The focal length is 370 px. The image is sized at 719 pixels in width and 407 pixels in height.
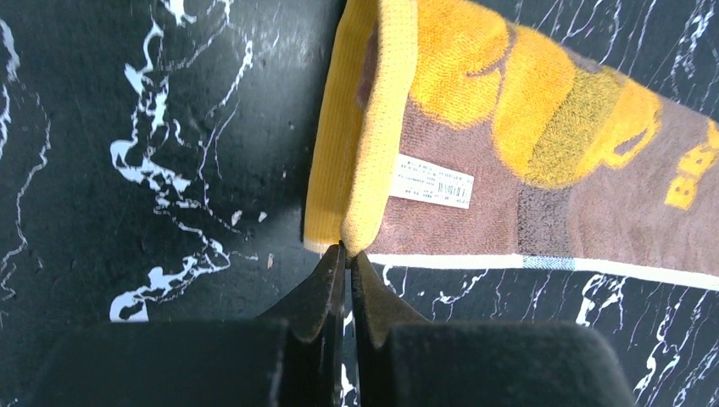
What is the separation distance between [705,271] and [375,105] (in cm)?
39.9

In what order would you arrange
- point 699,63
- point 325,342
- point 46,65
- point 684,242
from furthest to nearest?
point 684,242, point 699,63, point 46,65, point 325,342

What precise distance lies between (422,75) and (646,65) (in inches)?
6.86

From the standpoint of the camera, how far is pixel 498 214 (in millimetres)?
212

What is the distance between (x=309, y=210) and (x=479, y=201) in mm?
95

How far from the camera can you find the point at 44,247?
144 millimetres

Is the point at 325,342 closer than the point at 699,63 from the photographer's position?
Yes

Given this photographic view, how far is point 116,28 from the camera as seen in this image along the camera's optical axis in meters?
0.13

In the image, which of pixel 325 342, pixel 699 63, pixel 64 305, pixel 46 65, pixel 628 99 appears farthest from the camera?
pixel 699 63

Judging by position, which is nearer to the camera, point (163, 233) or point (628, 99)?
point (163, 233)

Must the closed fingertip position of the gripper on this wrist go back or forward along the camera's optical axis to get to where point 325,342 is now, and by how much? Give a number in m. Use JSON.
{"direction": "back", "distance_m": 0.067}

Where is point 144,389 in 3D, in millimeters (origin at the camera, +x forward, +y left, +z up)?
(30, 17, -15)

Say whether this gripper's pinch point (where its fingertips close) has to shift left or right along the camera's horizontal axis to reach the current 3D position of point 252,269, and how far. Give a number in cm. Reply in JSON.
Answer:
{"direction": "left", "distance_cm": 4.7}

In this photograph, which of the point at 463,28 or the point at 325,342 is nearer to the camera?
the point at 325,342

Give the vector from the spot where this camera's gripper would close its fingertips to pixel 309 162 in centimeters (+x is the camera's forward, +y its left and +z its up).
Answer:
(2.3, 1.8, 4.0)

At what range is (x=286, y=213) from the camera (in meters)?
0.18

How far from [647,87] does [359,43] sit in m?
0.21

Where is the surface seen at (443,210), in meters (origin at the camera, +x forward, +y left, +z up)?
(0.192, -0.047, -0.002)

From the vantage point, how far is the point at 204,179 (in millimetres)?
157

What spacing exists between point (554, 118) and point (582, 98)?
21mm

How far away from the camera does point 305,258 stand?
18.8cm

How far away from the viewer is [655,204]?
27.1 cm

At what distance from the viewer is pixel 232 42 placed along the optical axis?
14.4 centimetres

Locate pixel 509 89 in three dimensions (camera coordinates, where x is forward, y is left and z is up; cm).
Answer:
(18.4, -7.9, 5.9)

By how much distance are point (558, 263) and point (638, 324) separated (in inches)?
6.80

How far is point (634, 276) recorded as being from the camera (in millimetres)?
310

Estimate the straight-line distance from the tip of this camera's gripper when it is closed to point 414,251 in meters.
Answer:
0.06
